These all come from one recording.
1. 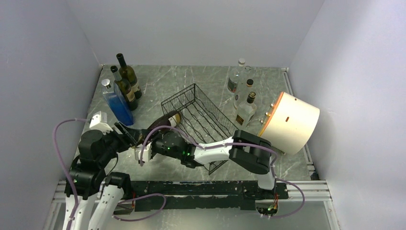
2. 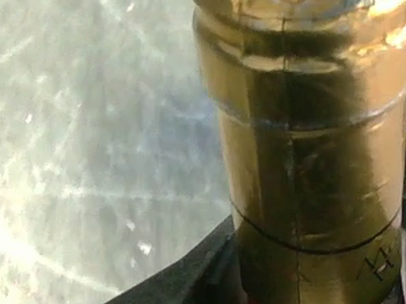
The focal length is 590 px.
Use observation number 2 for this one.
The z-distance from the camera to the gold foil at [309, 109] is 7.1 cm.
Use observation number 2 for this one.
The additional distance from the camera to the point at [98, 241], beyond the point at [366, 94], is 20.9 cm.
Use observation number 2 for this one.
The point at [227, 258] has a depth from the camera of 11.3 cm.
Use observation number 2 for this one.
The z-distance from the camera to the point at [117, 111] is 30.5 cm.
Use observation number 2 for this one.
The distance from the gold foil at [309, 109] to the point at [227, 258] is 5.0 cm.
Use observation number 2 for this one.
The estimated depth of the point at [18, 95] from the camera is 27.3 cm.
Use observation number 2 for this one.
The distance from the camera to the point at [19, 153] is 26.7 cm.
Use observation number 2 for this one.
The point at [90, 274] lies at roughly 27.2 cm from the camera.
